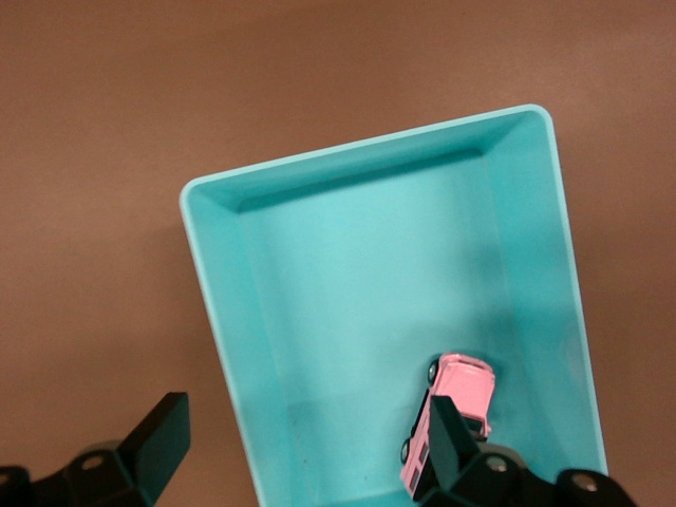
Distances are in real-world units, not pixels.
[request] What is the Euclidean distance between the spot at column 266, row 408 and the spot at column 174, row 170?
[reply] 214 millimetres
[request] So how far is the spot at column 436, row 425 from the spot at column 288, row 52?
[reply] 318 millimetres
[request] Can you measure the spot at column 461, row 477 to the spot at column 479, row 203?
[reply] 285 millimetres
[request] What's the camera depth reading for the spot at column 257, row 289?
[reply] 358 millimetres
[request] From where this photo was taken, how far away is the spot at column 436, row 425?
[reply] 136 millimetres
